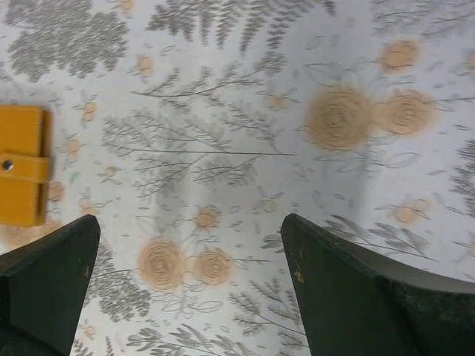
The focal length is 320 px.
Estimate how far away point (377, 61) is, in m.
0.22
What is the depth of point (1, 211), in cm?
28.2
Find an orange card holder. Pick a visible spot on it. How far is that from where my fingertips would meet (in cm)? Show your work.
Where the fingertips would meet: at (189, 221), depth ≈ 14.9 cm
Orange card holder: at (11, 126), depth ≈ 27.6 cm
Forward = object depth - fingertip depth = 27.6 - 14.9 = 12.7 cm
Right of the fingertips ≈ -15.5 cm
Down from the fingertips ≈ -6.6 cm
Distance = √(forward² + right² + down²) = √(12.7² + (-15.5)² + (-6.6)²) = 21.1 cm
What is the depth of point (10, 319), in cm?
7.8
